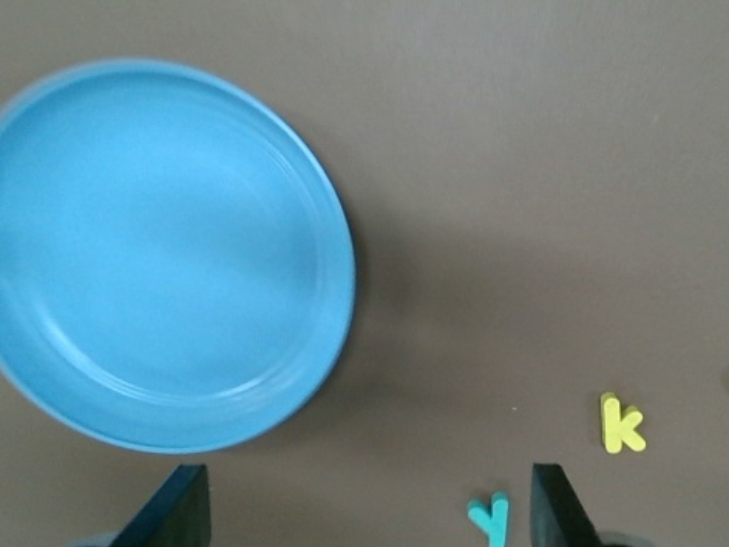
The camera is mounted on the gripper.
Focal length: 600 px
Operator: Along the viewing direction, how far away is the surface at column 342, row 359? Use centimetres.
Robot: 33.2 centimetres
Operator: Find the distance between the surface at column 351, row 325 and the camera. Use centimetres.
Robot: 32.6 centimetres
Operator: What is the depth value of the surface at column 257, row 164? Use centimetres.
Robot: 30.1 centimetres
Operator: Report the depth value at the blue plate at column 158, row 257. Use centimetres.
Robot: 32.0 centimetres
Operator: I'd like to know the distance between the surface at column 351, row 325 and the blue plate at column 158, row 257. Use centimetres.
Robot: 10.7 centimetres
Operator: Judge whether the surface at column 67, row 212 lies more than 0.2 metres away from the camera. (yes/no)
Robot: Yes
